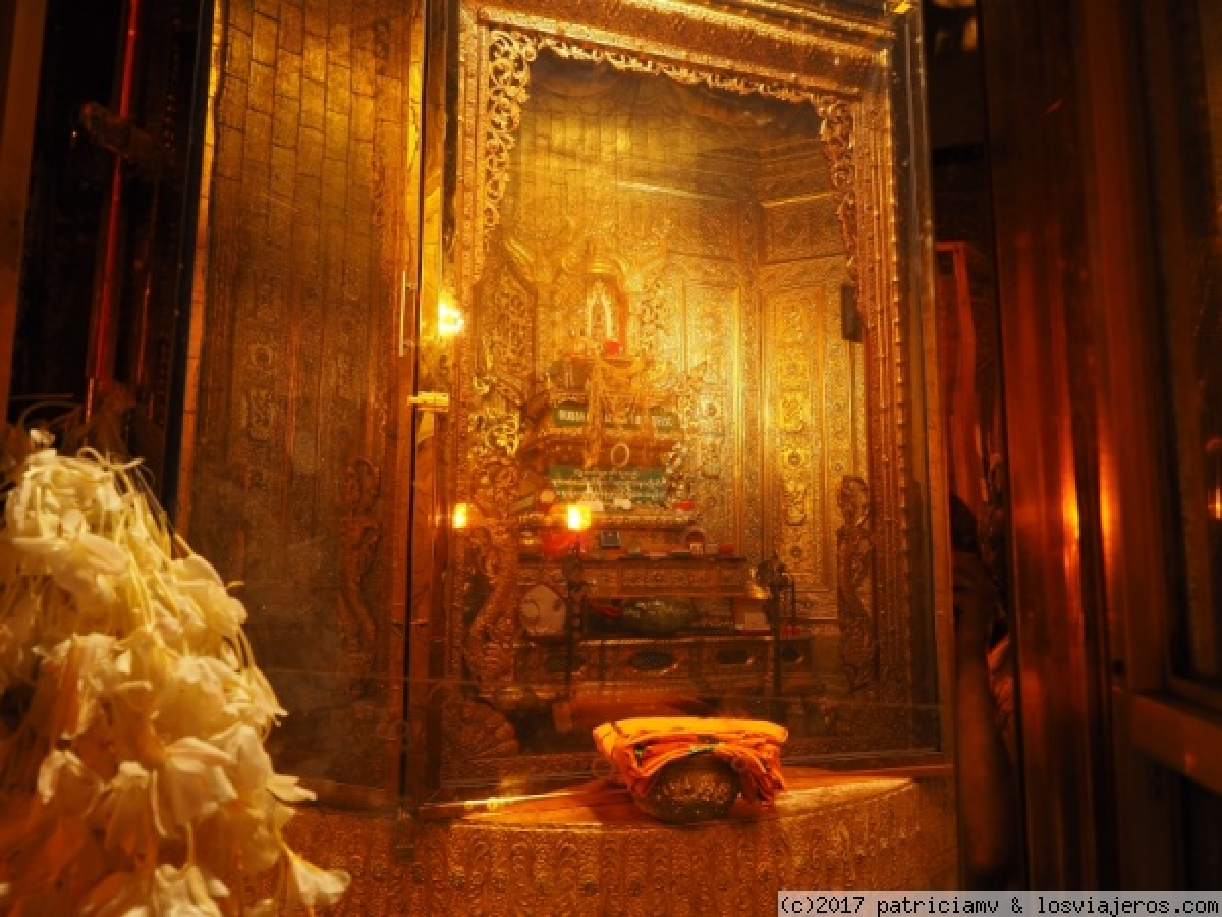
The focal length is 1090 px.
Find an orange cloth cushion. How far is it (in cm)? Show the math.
Location: (689, 740)
Endpoints: (595, 742), (779, 757)
Span in pixels = √((779 − 595)² + (757 − 742)²) = 185 px
Real span ≈ 31.0 cm
Depth = focal length × real span ÷ span in pixels = 1090 × 31.0 ÷ 185 = 182.6 cm
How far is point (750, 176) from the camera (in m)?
2.52
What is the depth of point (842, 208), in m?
2.31
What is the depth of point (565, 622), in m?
2.20
